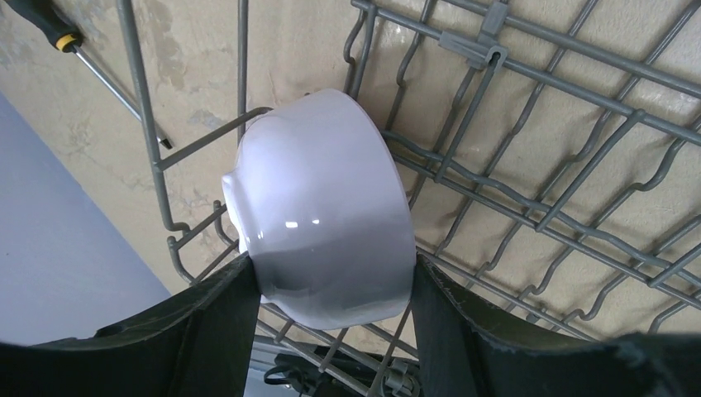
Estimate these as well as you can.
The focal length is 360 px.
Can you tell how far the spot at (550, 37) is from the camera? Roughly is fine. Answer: ~14cm.
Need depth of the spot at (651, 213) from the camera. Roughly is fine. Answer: ~16cm.
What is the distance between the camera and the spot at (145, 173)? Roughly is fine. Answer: ~35cm.
